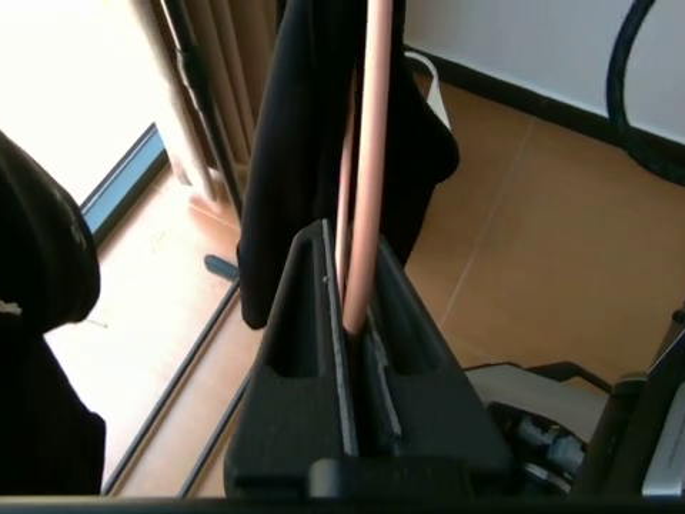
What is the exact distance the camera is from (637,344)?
50.54 inches

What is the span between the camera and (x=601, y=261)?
139.5 cm

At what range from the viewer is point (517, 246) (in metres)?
1.415

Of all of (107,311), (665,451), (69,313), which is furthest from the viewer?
(107,311)

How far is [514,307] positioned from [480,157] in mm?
517

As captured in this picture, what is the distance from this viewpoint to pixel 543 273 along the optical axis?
4.516 feet

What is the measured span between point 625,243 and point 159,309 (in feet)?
4.537

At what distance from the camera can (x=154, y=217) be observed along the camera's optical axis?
4.727 ft

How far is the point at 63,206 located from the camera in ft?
1.978

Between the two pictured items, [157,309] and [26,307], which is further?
[157,309]

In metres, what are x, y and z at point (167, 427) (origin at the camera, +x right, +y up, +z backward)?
(-0.450, -0.439, -1.146)

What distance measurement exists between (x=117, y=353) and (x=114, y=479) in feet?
1.059

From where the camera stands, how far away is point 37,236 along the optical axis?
1.585 feet

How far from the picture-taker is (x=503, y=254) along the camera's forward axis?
140.2 centimetres

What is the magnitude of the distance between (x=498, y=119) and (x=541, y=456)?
3.558 feet

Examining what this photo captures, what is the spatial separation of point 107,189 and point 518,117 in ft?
4.589

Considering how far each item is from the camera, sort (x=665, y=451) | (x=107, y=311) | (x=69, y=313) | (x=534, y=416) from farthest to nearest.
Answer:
(x=107, y=311) → (x=534, y=416) → (x=69, y=313) → (x=665, y=451)

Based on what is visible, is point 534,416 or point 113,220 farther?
point 113,220

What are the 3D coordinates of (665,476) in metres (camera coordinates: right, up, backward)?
(0.219, -0.149, -0.330)

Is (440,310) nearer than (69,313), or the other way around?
(69,313)

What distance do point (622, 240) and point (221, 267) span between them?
46.83 inches

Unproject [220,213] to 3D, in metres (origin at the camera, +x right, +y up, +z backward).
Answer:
(-0.391, 0.138, -1.444)

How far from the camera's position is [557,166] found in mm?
1541
